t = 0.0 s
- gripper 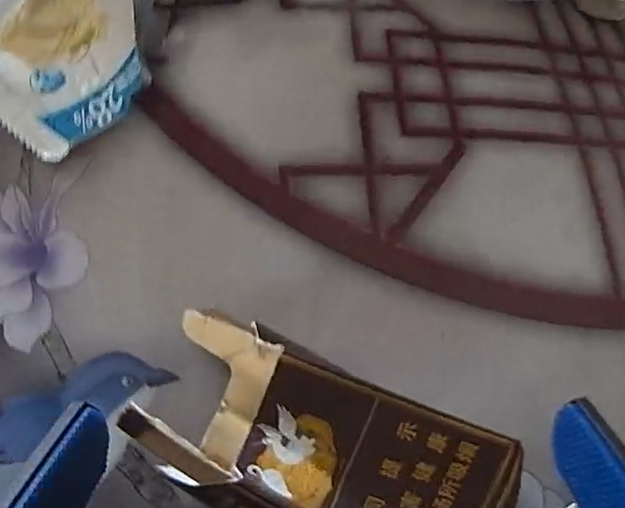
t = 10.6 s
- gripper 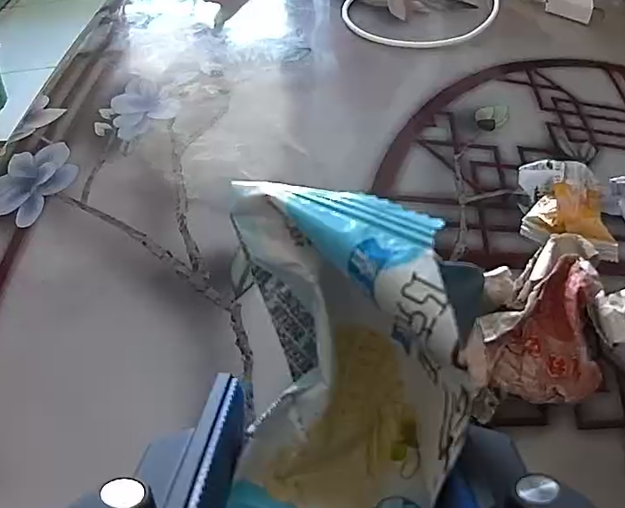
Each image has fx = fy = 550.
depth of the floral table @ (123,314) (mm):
241
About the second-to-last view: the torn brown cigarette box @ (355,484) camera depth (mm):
116
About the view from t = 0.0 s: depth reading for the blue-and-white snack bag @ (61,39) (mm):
163
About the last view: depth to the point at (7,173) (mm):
298
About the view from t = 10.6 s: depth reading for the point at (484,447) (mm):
91
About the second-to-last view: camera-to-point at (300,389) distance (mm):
123
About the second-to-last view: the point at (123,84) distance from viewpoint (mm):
163
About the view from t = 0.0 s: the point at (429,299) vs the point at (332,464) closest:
point at (332,464)
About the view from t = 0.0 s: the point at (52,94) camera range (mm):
159
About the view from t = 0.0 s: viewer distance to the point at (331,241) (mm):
156
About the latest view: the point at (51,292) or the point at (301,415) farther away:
point at (51,292)
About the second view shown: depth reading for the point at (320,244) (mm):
97
